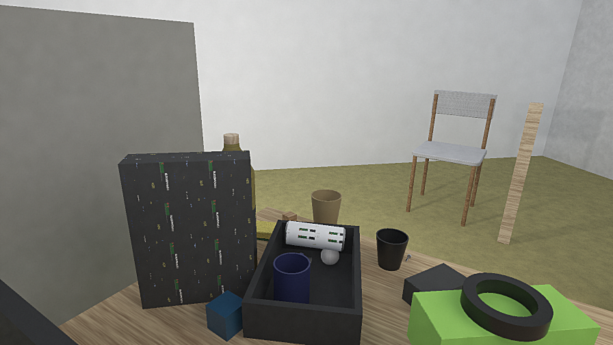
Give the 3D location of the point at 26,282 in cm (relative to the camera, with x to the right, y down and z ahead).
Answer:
(-66.1, 25.9, 81.6)

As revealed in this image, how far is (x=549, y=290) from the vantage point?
529mm

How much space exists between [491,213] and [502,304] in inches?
91.61

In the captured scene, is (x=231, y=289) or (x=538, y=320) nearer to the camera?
(x=538, y=320)

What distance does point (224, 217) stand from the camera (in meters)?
0.63

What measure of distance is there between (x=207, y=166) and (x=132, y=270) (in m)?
0.67

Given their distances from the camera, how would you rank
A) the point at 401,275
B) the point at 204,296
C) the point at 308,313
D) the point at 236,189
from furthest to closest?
1. the point at 401,275
2. the point at 204,296
3. the point at 236,189
4. the point at 308,313

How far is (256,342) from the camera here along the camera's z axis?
0.59 metres

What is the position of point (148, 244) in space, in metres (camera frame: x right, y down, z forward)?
(-0.282, 0.129, 0.618)

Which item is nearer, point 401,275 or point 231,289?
point 231,289

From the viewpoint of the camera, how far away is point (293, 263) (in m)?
0.70

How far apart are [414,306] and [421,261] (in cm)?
33.3

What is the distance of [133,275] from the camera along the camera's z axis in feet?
3.48

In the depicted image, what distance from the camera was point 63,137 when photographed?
0.82m

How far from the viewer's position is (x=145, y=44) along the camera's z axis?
37.42 inches

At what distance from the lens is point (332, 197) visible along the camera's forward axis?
96.4cm

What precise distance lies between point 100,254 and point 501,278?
38.22 inches
